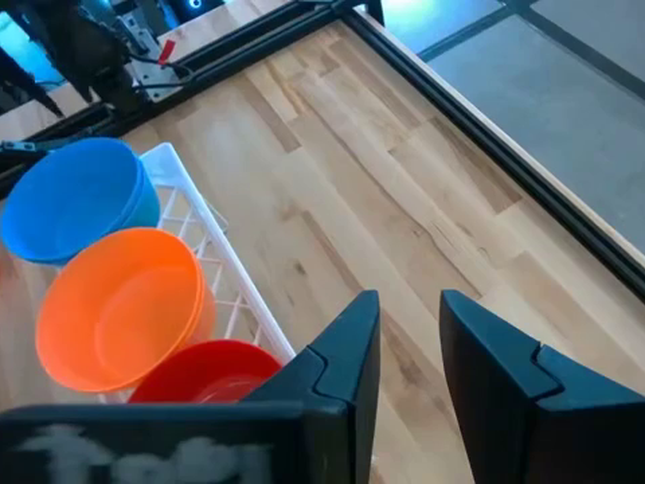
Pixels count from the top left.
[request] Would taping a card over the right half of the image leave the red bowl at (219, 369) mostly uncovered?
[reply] Yes.
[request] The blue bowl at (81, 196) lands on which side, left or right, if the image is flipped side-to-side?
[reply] Right.
